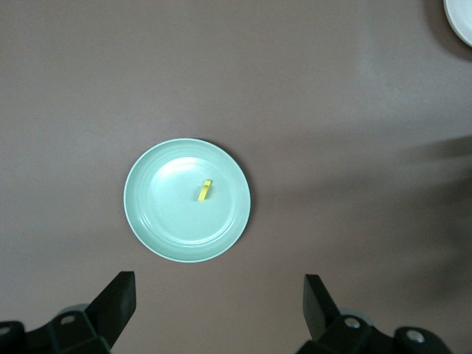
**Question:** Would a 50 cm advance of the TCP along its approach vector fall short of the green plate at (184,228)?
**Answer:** No.

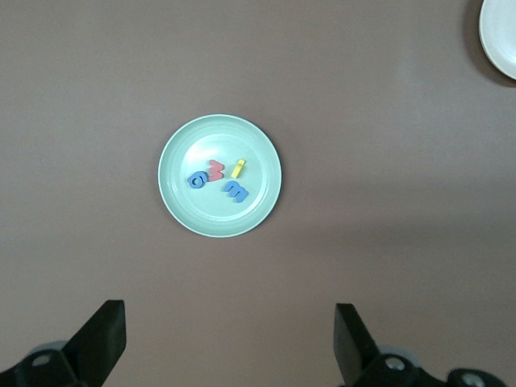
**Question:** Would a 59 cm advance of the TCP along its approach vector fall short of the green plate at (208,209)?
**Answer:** No.

